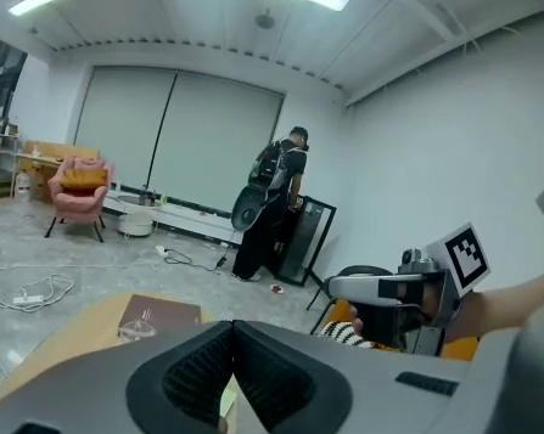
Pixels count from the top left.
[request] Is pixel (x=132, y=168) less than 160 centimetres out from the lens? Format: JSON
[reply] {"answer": false}
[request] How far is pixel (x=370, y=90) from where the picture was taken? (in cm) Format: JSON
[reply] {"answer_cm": 237.2}
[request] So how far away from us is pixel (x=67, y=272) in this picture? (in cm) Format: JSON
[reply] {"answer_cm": 86.8}
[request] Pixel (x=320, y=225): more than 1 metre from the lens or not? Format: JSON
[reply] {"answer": true}
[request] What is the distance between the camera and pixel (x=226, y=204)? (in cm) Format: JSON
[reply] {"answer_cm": 312.5}
